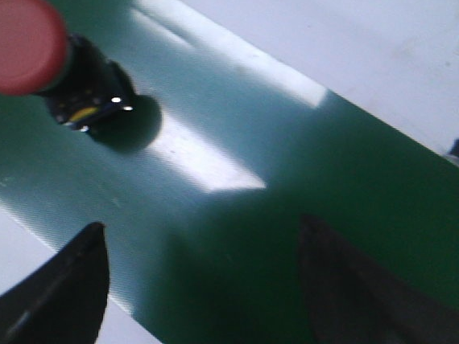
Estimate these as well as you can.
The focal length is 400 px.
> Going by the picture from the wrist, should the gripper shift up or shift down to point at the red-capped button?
That's a move up.
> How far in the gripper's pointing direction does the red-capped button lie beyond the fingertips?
Close to 3.1 cm.
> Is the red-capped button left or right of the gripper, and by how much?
6.0 cm to the left or so.
